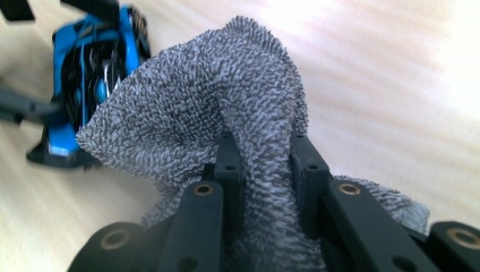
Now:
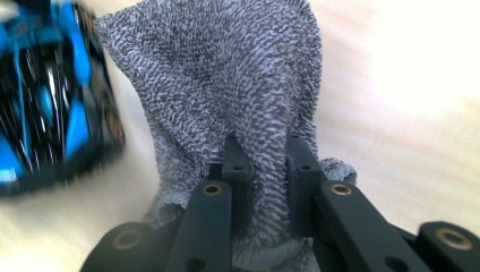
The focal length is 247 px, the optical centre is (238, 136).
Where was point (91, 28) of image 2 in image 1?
[141, 30]
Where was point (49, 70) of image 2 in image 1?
[105, 63]
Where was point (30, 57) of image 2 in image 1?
[91, 53]
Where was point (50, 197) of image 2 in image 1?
[98, 175]
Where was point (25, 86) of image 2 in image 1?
[86, 76]
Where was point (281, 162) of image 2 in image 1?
moved
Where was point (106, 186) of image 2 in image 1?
hidden
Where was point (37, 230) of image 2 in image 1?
[87, 202]
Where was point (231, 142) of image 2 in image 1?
moved
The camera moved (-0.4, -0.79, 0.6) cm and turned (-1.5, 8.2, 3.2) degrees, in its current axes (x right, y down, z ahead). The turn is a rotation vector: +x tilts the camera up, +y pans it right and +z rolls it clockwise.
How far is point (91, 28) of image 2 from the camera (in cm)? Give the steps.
Same point in image 1: (141, 30)
Lens distortion: small
With the camera's turn undone = (141, 30) rotated by (1.5, -8.2, -3.2) degrees = (89, 21)
Parallax in y = 21 - 28 = -7 px, too small to triangulate
Estimated depth ≈ 15.8 cm
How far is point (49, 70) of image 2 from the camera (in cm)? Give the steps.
Same point in image 1: (105, 63)
Lens distortion: small
With the camera's turn undone = (105, 63) rotated by (1.5, -8.2, -3.2) degrees = (49, 58)
Parallax in y = 58 - 70 = -12 px
Pixels from centre = 58 - 136 = -78 px
Depth = (focal length × move down - pixels from centre × move ahead) / parallax = (247 × (-0.79) - (-78) × 0.6) / (-12) = (-195.13 - (-46.8)) / (-12) = -148.33 / (-12) = 12.4 cm
